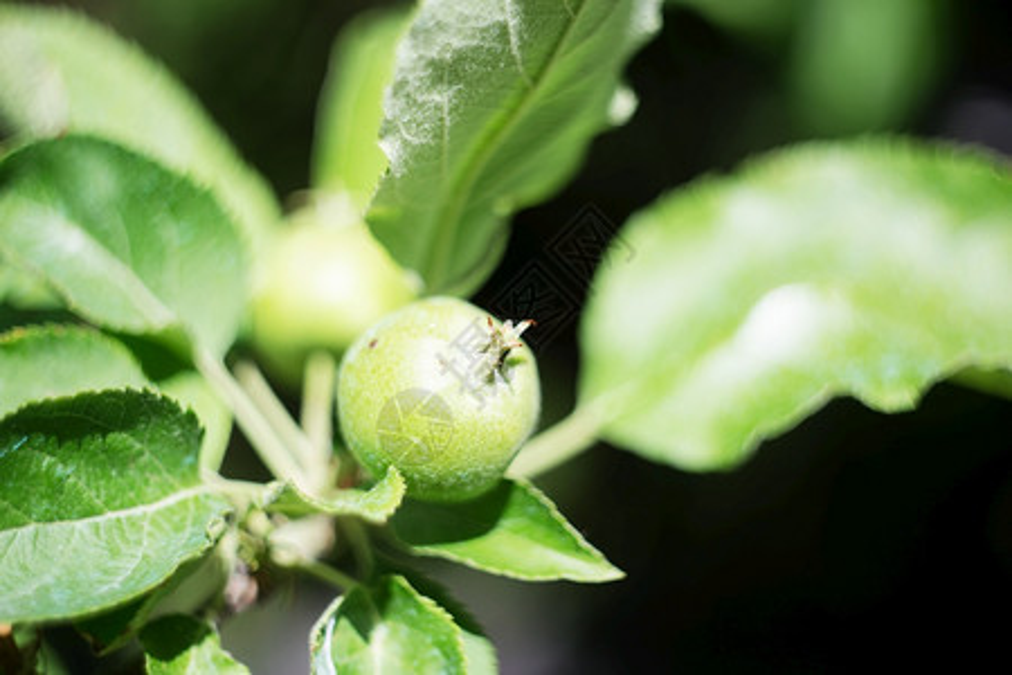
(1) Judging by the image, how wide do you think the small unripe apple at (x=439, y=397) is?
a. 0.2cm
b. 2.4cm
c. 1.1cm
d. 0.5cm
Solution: b.
